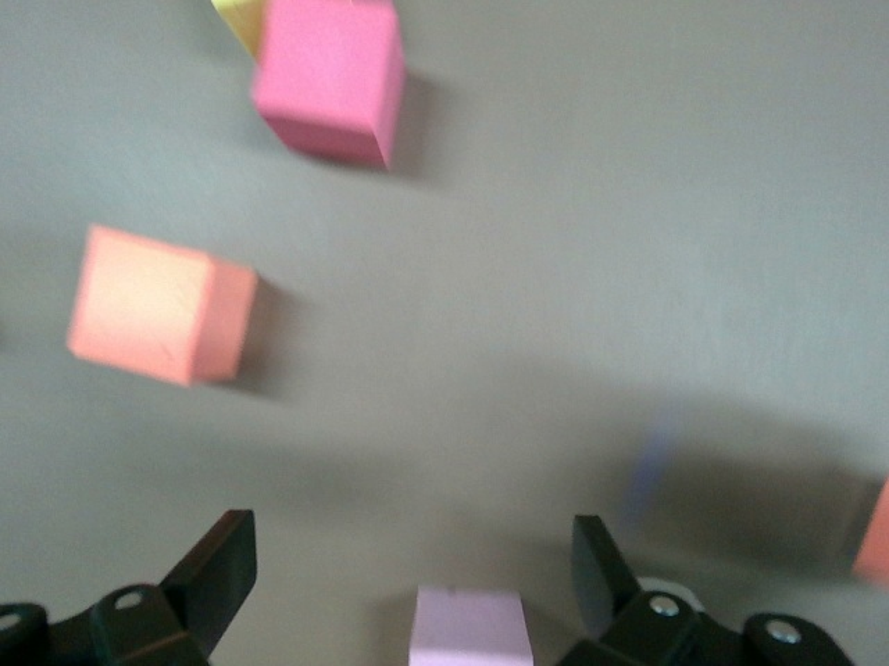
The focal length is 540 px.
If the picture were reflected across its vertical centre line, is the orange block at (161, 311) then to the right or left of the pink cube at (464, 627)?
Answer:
right
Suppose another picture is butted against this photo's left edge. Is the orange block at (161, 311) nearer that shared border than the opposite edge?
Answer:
yes
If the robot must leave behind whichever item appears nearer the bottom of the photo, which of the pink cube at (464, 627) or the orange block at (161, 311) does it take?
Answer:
the orange block
